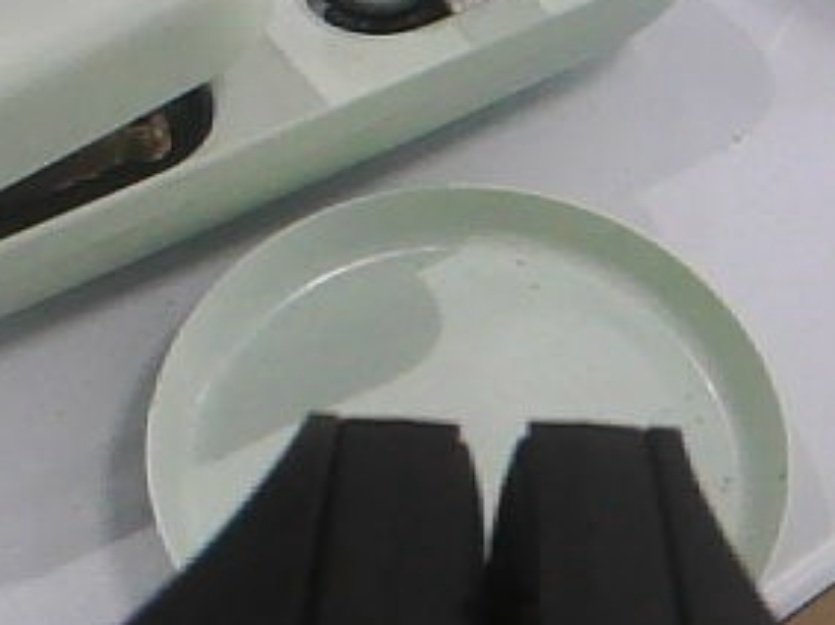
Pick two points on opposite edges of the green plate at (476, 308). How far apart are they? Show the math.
True span ~ 18.3 cm
Opposite edges: (161, 376), (771, 383)
Span in pixels = sqrt((771 - 161)**2 + (383 - 376)**2) = 610 px
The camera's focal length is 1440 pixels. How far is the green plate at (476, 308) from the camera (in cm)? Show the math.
Distance = focal length * true span / span in pixels = 1440 * 18.3 / 610 = 43.2 cm
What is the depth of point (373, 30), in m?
0.472
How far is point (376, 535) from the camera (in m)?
0.097
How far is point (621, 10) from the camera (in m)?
0.511
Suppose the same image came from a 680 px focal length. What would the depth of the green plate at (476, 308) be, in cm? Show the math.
Distance = focal length * true span / span in pixels = 680 * 18.3 / 610 = 20.4 cm
